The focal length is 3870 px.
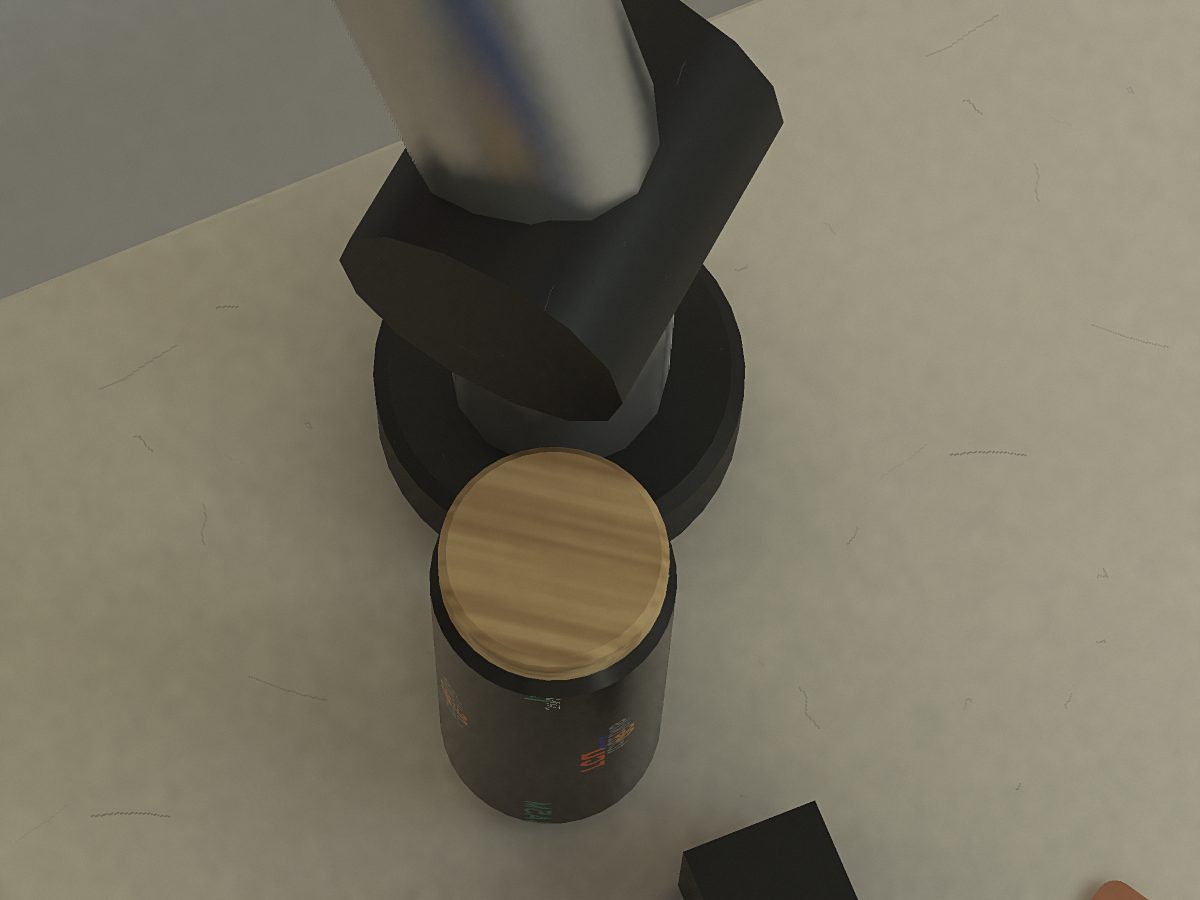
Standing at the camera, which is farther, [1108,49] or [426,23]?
[1108,49]

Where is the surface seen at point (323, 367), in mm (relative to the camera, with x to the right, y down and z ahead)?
(-79, -24, 1107)

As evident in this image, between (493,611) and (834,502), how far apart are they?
19.3 cm

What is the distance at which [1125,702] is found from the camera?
42.42 inches

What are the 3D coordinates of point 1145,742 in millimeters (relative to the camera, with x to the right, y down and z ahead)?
(151, 81, 1074)

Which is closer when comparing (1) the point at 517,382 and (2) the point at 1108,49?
(1) the point at 517,382

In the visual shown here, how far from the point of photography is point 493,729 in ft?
3.222

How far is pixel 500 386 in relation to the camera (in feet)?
3.195

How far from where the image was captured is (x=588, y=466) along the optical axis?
94.1 cm

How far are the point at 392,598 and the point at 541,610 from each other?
16.2cm

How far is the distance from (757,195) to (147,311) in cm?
18.0

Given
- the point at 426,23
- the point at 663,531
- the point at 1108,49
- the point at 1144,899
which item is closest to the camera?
the point at 426,23

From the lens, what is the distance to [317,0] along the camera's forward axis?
134.6 centimetres

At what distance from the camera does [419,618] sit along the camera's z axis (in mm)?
1082

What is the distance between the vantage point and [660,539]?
0.934 m

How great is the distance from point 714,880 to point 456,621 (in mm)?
130

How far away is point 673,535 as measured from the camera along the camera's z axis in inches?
42.68

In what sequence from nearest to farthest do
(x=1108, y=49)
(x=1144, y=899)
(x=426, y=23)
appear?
(x=426, y=23), (x=1144, y=899), (x=1108, y=49)

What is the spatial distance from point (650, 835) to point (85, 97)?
406 mm

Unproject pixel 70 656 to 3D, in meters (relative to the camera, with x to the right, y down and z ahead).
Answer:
(-0.147, 0.057, 1.077)

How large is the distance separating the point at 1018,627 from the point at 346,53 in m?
0.420

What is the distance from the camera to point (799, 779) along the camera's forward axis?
3.505 feet

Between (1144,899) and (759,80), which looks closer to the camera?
(759,80)
